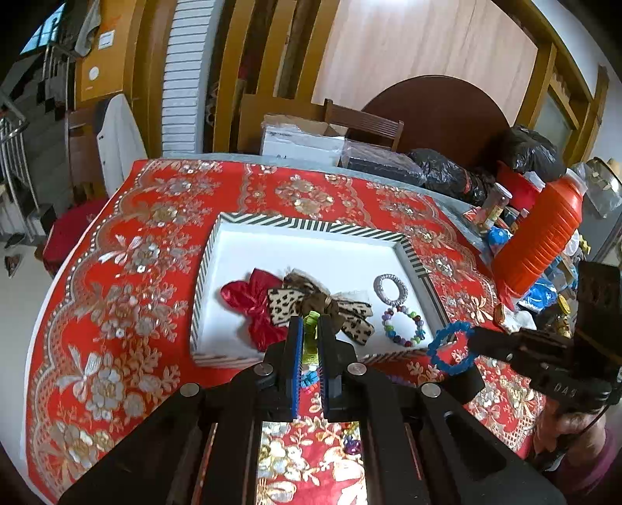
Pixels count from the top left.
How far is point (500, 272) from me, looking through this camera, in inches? Roughly 17.0 in
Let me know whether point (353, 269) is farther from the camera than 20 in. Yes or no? No
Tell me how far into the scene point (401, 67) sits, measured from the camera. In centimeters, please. Roughly 85.9 cm
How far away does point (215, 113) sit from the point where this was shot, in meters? Roughly 0.876 m
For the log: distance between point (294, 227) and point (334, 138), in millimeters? Roughly 455 mm
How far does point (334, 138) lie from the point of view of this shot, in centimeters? Roughly 68.1 cm
